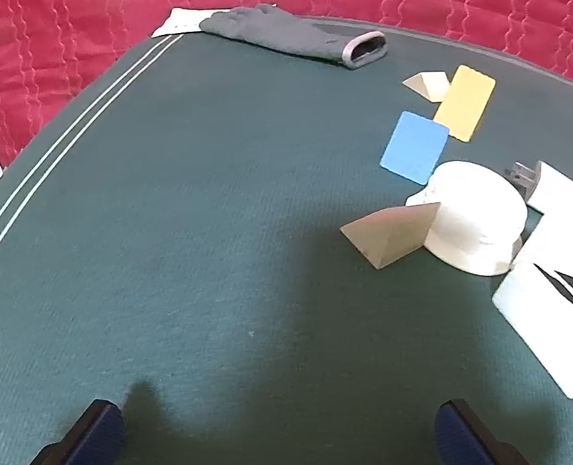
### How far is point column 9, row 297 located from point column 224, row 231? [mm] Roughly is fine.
108

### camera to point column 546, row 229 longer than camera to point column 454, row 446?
yep

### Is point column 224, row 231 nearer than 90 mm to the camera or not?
nope

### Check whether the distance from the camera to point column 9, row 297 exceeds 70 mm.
yep

